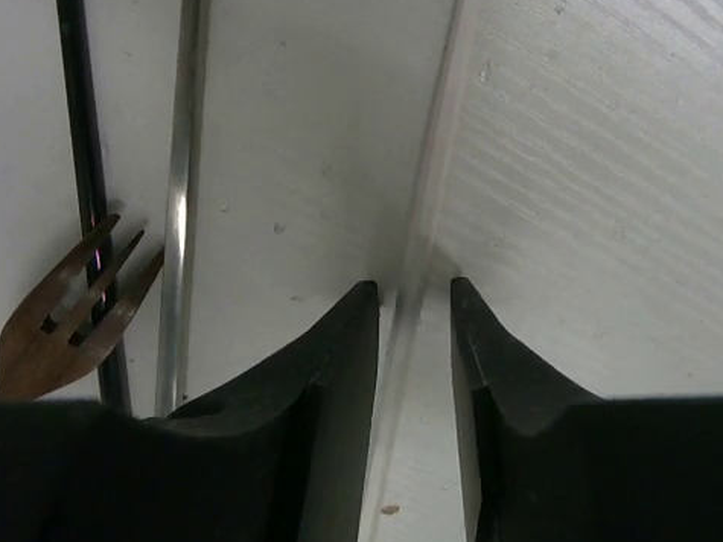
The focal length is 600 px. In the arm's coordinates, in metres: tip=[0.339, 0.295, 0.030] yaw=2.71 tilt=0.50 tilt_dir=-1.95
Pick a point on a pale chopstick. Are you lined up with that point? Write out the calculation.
Pale chopstick: pixel (440, 119)
Spot straight below the gripper: (414, 288)
Gap right in the picture ~ 0.007 m
Gap up in the picture ~ 0.043 m
Picture right, in the arm's axes = (cos(yaw), sin(yaw)) = (cos(2.71), sin(2.71)) = (-0.908, 0.418)
Picture up, in the arm's axes = (-sin(yaw), cos(yaw)) = (-0.418, -0.908)
Move = gap right * picture right + gap up * picture up = 0.007 * (-0.908, 0.418) + 0.043 * (-0.418, -0.908) = (-0.024, -0.036) m
Target = tip + move = (0.339, 0.295) + (-0.024, -0.036) = (0.315, 0.259) m
Length of the move = sqrt((-0.024)**2 + (-0.036)**2) = 0.043 m
Lined up (within 0.02 m)? 0.043 >= 0.02, so no
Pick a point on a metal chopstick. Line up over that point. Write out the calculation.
Metal chopstick: pixel (186, 119)
Spot straight below the gripper: (414, 288)
Gap right in the picture ~ -0.051 m
Gap up in the picture ~ 0.043 m
Picture right, in the arm's axes = (cos(yaw), sin(yaw)) = (cos(2.71), sin(2.71)) = (-0.908, 0.418)
Picture up, in the arm's axes = (-sin(yaw), cos(yaw)) = (-0.418, -0.908)
Move = gap right * picture right + gap up * picture up = -0.051 * (-0.908, 0.418) + 0.043 * (-0.418, -0.908) = (0.028, -0.060) m
Target = tip + move = (0.339, 0.295) + (0.028, -0.060) = (0.367, 0.235) m
Length of the move = sqrt(0.028**2 + (-0.060)**2) = 0.066 m
Lined up already (within 0.02 m)? 0.066 >= 0.02, so no
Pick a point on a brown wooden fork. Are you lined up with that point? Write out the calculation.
Brown wooden fork: pixel (75, 317)
Spot straight below the gripper: (414, 288)
Gap right in the picture ~ -0.086 m
Gap up in the picture ~ -0.007 m
Picture right, in the arm's axes = (cos(yaw), sin(yaw)) = (cos(2.71), sin(2.71)) = (-0.908, 0.418)
Picture up, in the arm's axes = (-sin(yaw), cos(yaw)) = (-0.418, -0.908)
Move = gap right * picture right + gap up * picture up = -0.086 * (-0.908, 0.418) + (-0.007) * (-0.418, -0.908) = (0.081, -0.030) m
Target = tip + move = (0.339, 0.295) + (0.081, -0.030) = (0.420, 0.265) m
Length of the move = sqrt(0.081**2 + (-0.030)**2) = 0.086 m
Lined up (within 0.02 m)? 0.086 >= 0.02, so no
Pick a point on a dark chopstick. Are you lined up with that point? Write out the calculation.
Dark chopstick: pixel (75, 73)
Spot straight below the gripper: (414, 288)
Gap right in the picture ~ -0.072 m
Gap up in the picture ~ 0.054 m
Picture right, in the arm's axes = (cos(yaw), sin(yaw)) = (cos(2.71), sin(2.71)) = (-0.908, 0.418)
Picture up, in the arm's axes = (-sin(yaw), cos(yaw)) = (-0.418, -0.908)
Move = gap right * picture right + gap up * picture up = -0.072 * (-0.908, 0.418) + 0.054 * (-0.418, -0.908) = (0.043, -0.079) m
Target = tip + move = (0.339, 0.295) + (0.043, -0.079) = (0.382, 0.216) m
Length of the move = sqrt(0.043**2 + (-0.079)**2) = 0.090 m
Lined up (within 0.02 m)? 0.090 >= 0.02, so no
